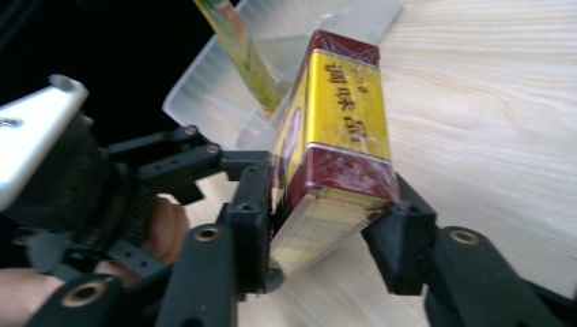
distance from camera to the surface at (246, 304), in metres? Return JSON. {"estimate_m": 0.223}
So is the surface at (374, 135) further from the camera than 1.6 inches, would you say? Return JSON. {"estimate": true}
